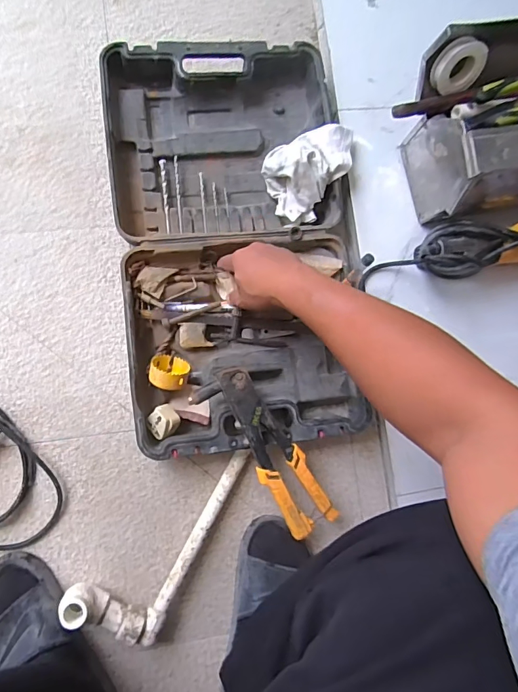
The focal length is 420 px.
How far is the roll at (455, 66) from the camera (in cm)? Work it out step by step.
Edge pixels: (479, 40), (438, 93)
True span ≈ 9.5 cm
Apparent span = sqrt((479 - 438)^2 + (93 - 40)^2) = 67 px
Depth = focal length * true span / apparent span = 420 * 9.5 / 67 = 59.6 cm
